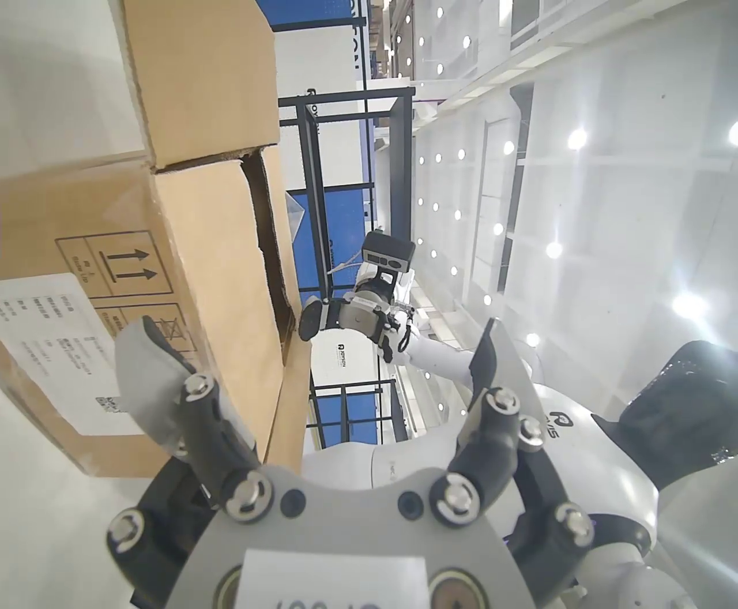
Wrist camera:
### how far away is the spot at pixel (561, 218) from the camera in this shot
About 433.2 cm.

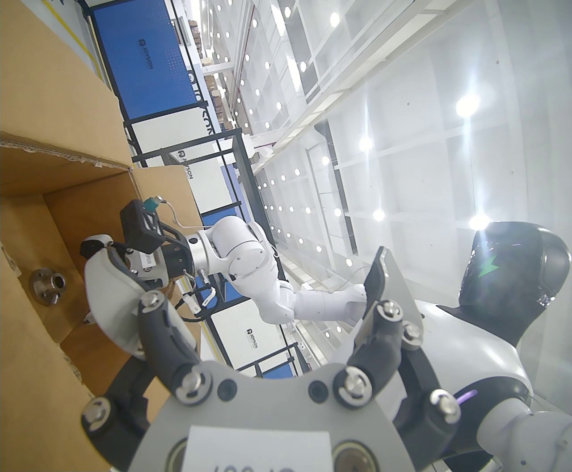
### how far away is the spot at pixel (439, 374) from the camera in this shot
About 32.3 cm.

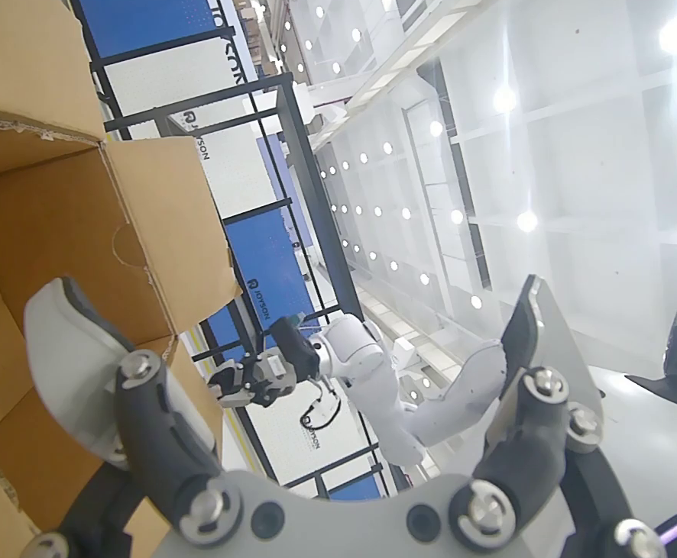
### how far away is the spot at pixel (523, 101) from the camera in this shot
About 449.5 cm.

